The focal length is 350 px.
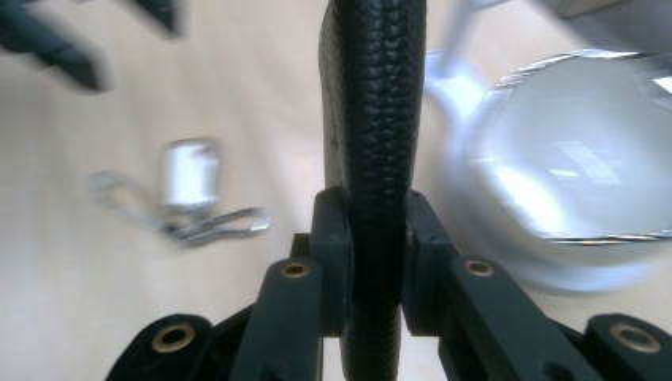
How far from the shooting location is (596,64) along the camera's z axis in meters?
0.21

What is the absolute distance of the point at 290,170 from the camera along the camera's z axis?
0.940 feet

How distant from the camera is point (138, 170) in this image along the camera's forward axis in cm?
27.9

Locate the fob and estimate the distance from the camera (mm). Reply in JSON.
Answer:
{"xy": [190, 170], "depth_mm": 279}

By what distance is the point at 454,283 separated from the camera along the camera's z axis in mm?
68

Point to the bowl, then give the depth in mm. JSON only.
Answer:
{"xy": [571, 173], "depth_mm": 216}

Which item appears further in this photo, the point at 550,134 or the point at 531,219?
the point at 550,134

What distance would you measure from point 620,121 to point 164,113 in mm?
343

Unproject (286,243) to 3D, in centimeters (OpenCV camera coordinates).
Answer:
(-3.6, 3.9, 25.5)

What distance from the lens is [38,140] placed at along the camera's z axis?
0.29m

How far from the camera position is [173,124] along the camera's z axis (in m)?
0.30

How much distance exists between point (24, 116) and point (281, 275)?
35.7cm

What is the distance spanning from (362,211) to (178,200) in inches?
8.85

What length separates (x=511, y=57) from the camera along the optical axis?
376mm

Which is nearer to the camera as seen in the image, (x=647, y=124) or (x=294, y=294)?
(x=294, y=294)

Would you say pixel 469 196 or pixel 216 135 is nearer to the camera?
pixel 469 196

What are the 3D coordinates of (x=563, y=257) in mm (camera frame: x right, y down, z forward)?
(139, 41, 208)

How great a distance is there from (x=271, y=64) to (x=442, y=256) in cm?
31.8

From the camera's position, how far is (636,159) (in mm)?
200
